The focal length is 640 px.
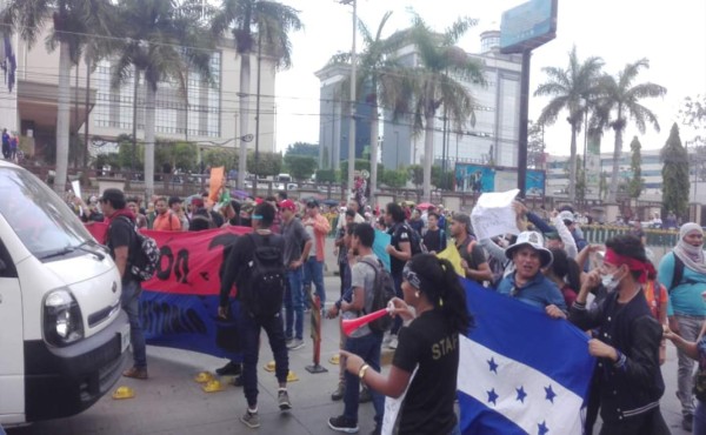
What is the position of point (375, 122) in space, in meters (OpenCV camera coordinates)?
(1.35, -5.57, 37.88)

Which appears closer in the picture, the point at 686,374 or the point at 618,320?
the point at 618,320

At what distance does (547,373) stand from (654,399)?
0.92 meters

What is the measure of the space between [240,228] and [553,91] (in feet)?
141

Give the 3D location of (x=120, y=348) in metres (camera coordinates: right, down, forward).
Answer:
(-1.79, 1.01, 4.95)

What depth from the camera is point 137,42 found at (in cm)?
3112

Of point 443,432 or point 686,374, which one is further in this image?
point 686,374

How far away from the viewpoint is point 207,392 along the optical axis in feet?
20.4

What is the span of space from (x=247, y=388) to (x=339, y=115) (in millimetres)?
32743

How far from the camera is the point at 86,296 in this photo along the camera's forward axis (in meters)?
4.46

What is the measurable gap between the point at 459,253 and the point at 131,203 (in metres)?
6.62

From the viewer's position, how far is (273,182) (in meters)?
39.6

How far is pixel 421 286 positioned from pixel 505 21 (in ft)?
51.1

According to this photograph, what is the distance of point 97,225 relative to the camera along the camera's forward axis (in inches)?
294

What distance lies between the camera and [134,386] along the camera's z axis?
6312 mm

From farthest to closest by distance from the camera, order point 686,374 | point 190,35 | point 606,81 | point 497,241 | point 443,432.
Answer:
1. point 606,81
2. point 190,35
3. point 497,241
4. point 686,374
5. point 443,432

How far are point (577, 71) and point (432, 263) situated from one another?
153ft

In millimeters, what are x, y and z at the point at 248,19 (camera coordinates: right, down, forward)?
(-5556, -10578, 34375)

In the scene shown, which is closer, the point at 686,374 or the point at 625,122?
the point at 686,374

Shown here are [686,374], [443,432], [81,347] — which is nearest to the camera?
[443,432]

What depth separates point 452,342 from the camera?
325cm

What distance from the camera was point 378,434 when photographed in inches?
202

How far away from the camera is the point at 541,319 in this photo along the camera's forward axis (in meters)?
4.37
